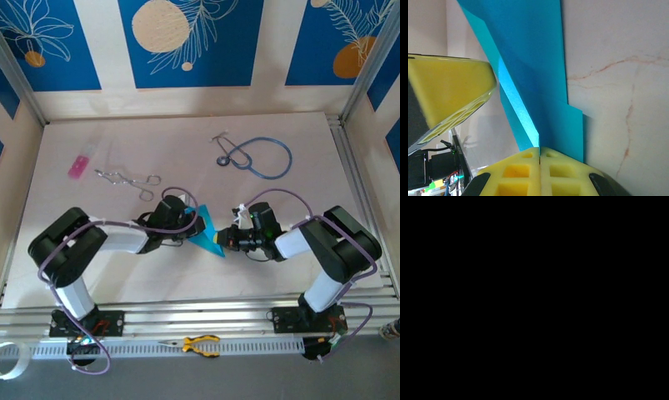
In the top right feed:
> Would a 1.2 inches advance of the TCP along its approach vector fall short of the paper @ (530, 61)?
No
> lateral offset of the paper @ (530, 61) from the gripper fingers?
Left by 0.2 inches
